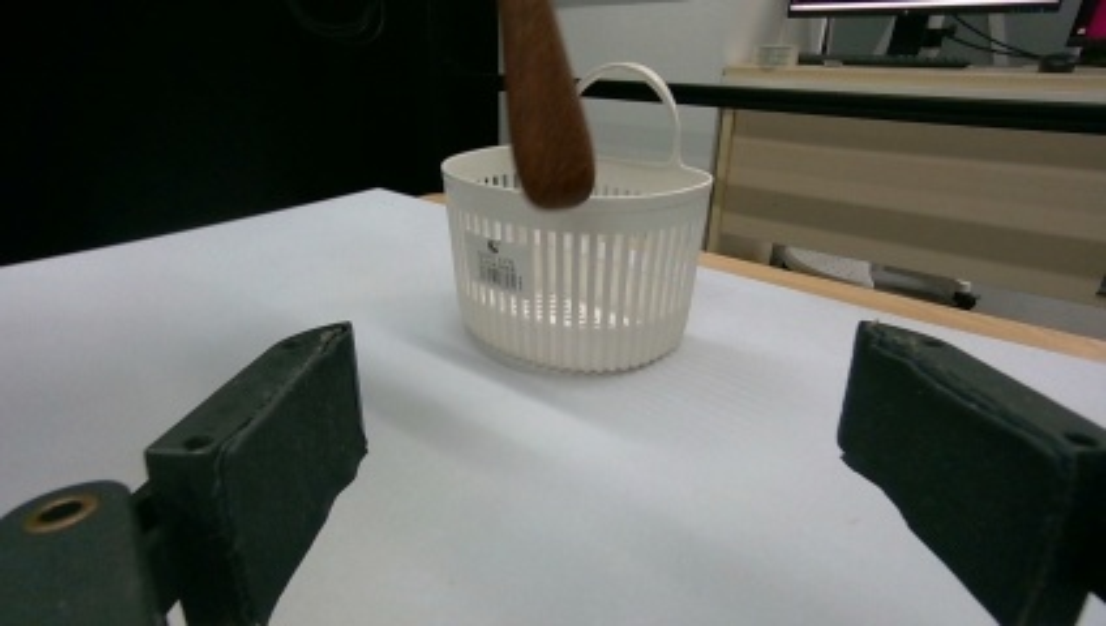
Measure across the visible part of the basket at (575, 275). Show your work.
True span ≈ 13.8 cm
Edges: (453, 236), (704, 206)
Apparent span = √((704 - 453)² + (236 - 206)²) = 253 px
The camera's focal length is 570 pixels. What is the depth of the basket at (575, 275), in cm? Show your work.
Distance = focal length · true span / apparent span = 570 · 13.8 / 253 = 31.1 cm
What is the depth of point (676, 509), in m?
0.22
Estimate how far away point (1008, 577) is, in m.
0.06
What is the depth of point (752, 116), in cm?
137.9
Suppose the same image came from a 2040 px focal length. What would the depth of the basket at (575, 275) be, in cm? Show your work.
Distance = focal length · true span / apparent span = 2040 · 13.8 / 253 = 111.3 cm
